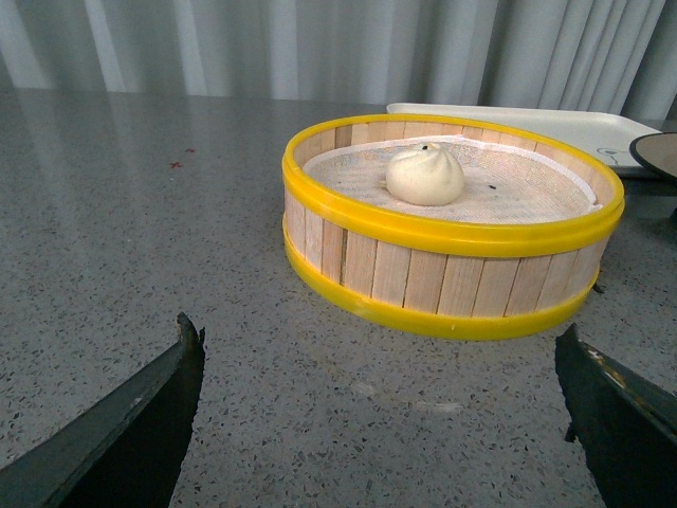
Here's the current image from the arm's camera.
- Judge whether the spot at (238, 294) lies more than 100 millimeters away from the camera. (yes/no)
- Yes
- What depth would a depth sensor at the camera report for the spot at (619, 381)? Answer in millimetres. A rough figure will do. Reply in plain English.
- About 80 millimeters.
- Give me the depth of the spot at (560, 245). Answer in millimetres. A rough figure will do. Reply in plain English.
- About 202 millimeters.
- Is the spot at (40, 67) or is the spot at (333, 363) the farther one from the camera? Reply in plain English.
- Looks like the spot at (40, 67).
